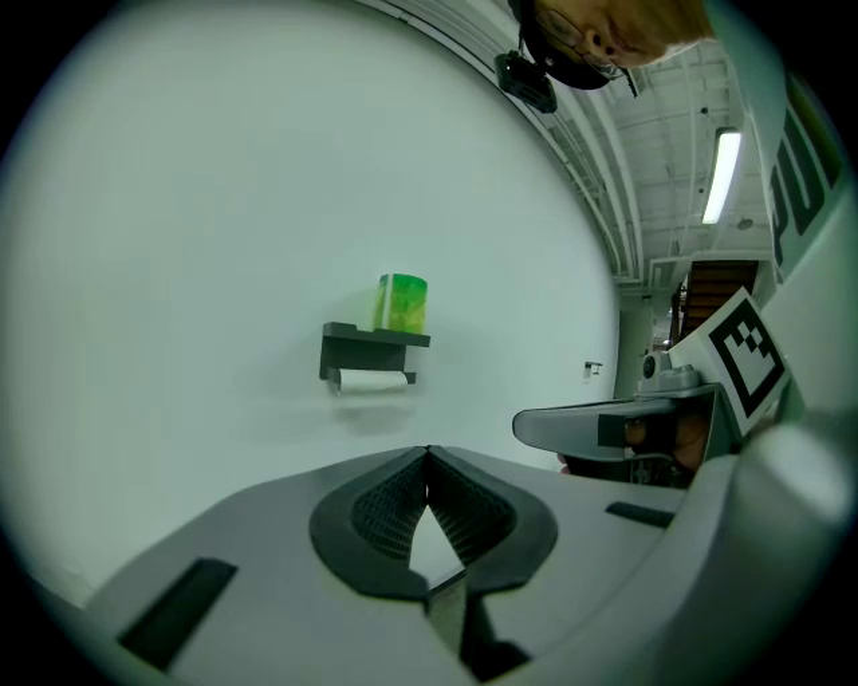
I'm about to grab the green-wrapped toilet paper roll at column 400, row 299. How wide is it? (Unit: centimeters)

8.1 centimeters.

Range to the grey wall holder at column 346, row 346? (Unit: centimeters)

35.7 centimeters.

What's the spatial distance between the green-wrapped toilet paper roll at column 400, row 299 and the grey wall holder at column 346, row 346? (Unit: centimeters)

13.5 centimeters.

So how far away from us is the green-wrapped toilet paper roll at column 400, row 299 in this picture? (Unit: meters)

0.320 meters.

